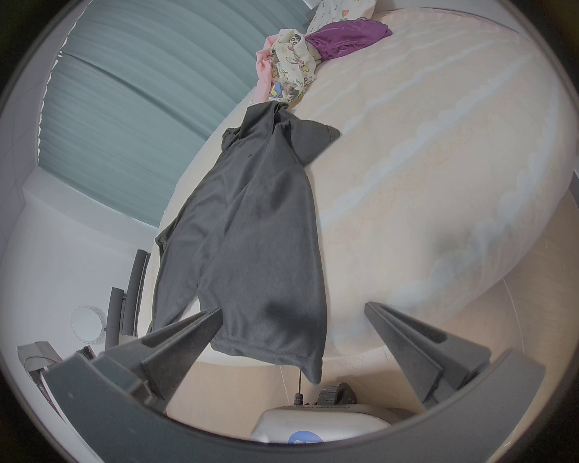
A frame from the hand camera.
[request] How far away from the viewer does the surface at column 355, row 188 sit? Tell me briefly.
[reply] The camera is 0.109 m from the surface at column 355, row 188.
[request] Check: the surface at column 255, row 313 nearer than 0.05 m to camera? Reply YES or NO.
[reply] NO.
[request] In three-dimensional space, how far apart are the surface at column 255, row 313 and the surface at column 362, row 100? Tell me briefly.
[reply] My estimate is 0.248 m.
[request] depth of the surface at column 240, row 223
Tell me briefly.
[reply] Looks like 0.173 m.
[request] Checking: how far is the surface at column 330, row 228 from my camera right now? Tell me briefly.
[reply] It's about 0.110 m away.
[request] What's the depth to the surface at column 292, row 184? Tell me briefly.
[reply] 0.148 m from the camera.
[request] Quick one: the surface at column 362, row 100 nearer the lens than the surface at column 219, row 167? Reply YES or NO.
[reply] YES.
